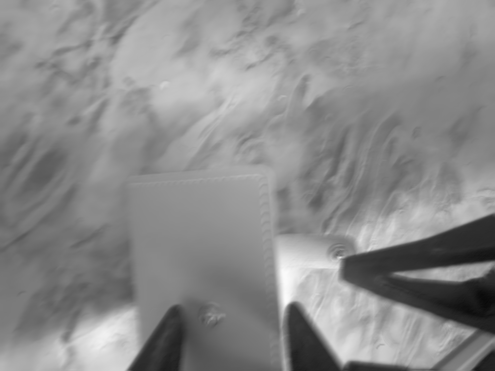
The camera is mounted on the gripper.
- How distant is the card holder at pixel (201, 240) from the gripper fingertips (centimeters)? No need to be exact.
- roughly 3 centimeters
